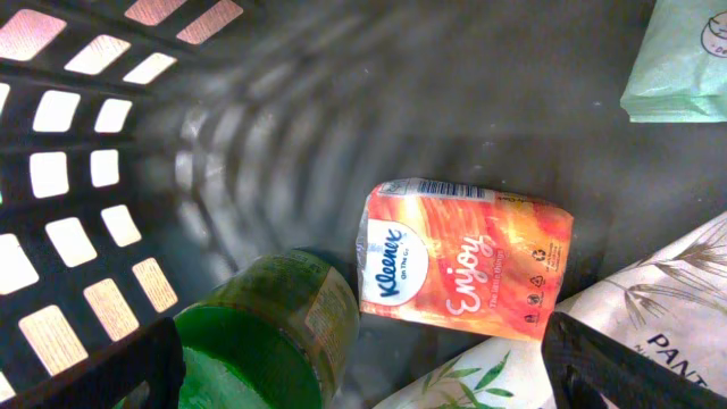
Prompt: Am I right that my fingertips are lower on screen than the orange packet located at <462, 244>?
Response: Yes.

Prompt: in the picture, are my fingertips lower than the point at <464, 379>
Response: No.

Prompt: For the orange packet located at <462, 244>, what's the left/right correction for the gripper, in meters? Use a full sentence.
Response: The lateral shift required before the jaws line up with the orange packet located at <462, 244> is 0.038 meters right.

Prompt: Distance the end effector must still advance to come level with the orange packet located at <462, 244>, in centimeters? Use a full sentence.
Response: The fingertips would come level with the orange packet located at <462, 244> after a forward move of 4.8 centimeters.

